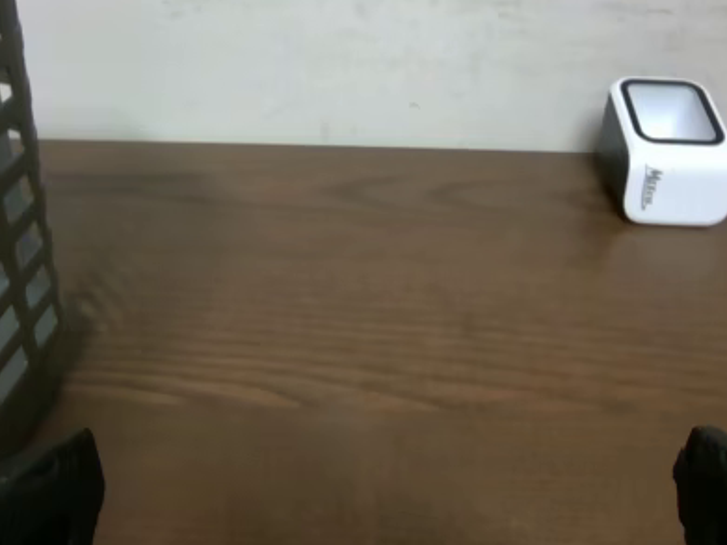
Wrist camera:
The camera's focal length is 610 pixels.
Need the closer of point [300, 469] and point [64, 287] to the camera.
[1] point [300, 469]
[2] point [64, 287]
[1] point [300, 469]
From the camera, how far is point [495, 118]?
[1] 35.3 cm
[2] 97.9 cm
[3] 58.7 cm
[4] 163.1 cm
[3] 58.7 cm
farther from camera: point [462, 250] than point [595, 127]?
[1] Yes
[2] No
[2] No
So how far away from us is point [131, 95] in this picture?
[1] 354.4 cm
[2] 108.1 cm
[3] 195.7 cm
[4] 59.7 cm
[4] 59.7 cm
Give me the depth of point [541, 231].
[1] 13.6 cm
[2] 47.1 cm
[3] 25.3 cm
[4] 87.4 cm
[2] 47.1 cm
